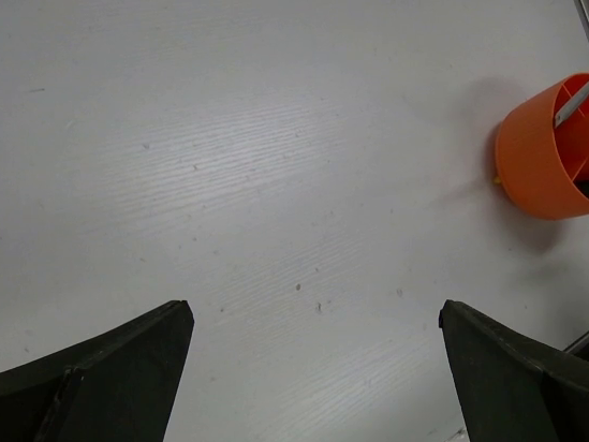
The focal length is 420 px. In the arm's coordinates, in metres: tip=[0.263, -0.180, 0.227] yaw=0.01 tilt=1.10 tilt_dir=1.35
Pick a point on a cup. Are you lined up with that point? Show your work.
Cup: at (561, 149)
Spot straight below the gripper: (218, 323)
Offset right in the image ≈ 0.341 m
Offset up in the image ≈ 0.184 m
Image right, in the arm's axes = (cos(yaw), sin(yaw)) = (cos(0.01), sin(0.01)) = (1.000, 0.010)
Image up, in the arm's axes = (-sin(yaw), cos(yaw)) = (-0.010, 1.000)
Move = offset right · image right + offset up · image up = 0.341 · (1.000, 0.010) + 0.184 · (-0.010, 1.000) = (0.339, 0.187) m
Target = tip + move = (0.263, -0.180) + (0.339, 0.187) = (0.602, 0.007) m
Distance to move = √(0.339² + 0.187²) = 0.387 m
Lined up (within 0.02 m)? 0.387 ≥ 0.02, so no
